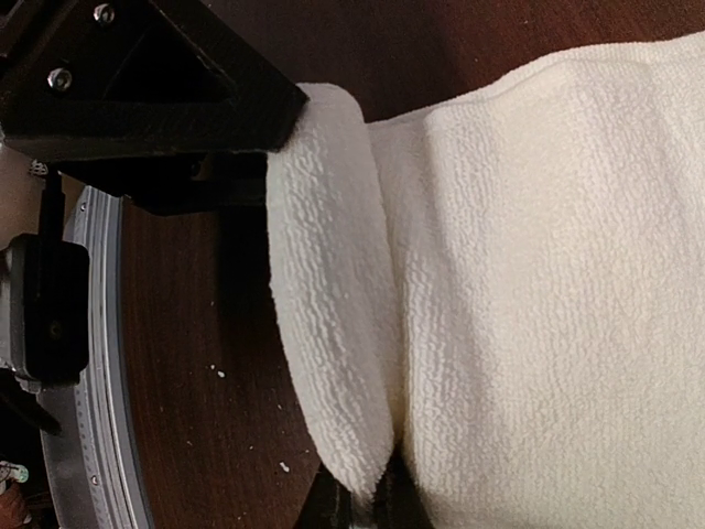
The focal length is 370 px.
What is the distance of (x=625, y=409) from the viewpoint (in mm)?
66

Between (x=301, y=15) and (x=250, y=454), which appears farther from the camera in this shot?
(x=301, y=15)

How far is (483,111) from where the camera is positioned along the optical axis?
9.4 cm

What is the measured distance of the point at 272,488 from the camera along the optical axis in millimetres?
127

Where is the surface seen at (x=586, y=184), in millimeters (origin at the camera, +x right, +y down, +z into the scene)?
(53, -18, 74)

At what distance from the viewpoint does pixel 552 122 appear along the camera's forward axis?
8.1cm

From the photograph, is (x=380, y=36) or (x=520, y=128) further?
(x=380, y=36)

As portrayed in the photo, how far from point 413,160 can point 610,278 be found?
0.202 ft

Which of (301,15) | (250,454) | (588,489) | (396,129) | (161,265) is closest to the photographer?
(588,489)

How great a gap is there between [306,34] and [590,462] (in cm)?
19.2

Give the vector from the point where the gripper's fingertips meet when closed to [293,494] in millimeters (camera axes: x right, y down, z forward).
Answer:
(-26, 33, 29)

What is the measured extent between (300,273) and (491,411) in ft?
0.18

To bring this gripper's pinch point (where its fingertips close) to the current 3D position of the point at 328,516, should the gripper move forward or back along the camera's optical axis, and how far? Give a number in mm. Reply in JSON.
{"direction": "back", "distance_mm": 32}

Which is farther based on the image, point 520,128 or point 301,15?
point 301,15

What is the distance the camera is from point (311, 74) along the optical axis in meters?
0.14

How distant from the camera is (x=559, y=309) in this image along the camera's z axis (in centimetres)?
7.7

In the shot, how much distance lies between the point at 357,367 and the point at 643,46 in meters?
0.11

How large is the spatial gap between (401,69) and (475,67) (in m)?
0.03

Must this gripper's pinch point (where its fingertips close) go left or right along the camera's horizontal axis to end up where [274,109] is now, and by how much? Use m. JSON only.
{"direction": "left", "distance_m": 0.021}

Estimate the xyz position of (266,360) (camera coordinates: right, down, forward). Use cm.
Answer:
(-3.5, 3.7, 13.6)

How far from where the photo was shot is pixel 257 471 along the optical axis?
0.13 meters

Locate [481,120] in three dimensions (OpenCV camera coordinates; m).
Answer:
(0.034, -0.039, 0.094)

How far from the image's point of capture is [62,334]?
10.4cm

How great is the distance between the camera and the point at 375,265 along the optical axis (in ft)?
0.28

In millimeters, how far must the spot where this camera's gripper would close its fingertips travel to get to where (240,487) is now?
83

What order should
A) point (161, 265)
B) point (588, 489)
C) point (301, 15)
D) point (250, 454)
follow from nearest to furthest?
1. point (588, 489)
2. point (250, 454)
3. point (301, 15)
4. point (161, 265)
